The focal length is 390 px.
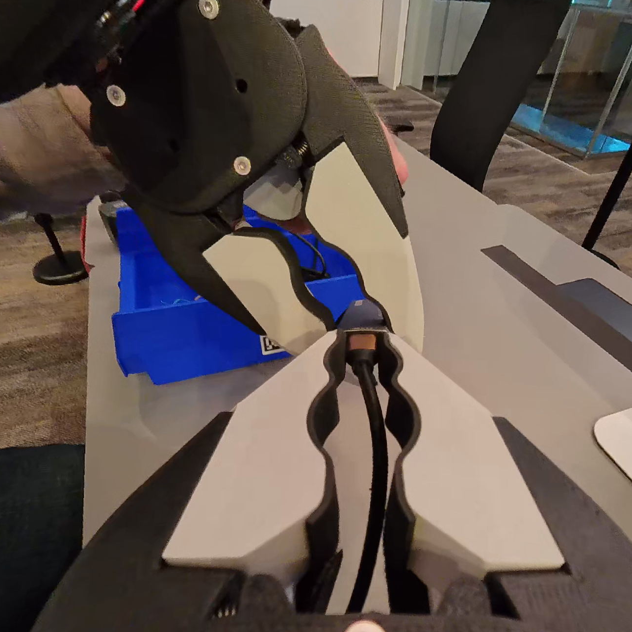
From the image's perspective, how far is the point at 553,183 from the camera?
2.809m

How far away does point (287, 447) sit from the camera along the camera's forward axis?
0.083 m

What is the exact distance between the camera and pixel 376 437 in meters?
0.105

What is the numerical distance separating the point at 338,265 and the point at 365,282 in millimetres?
444

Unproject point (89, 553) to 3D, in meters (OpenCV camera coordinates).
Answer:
(-0.036, 0.039, 0.063)

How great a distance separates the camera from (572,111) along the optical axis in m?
4.129

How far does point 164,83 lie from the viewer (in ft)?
0.483

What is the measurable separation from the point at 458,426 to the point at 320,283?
31.3cm

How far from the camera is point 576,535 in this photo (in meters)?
0.057

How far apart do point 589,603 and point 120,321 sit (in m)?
0.374

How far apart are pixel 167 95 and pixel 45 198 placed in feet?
0.509

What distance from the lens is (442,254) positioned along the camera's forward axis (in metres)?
0.643

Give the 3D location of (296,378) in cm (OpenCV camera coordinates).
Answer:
(-0.4, 1.8, 10.6)

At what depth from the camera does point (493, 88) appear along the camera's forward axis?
113.5 cm

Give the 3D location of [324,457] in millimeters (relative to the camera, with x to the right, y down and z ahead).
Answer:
(2, 30, 79)

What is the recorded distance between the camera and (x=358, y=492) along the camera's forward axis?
1.046 ft
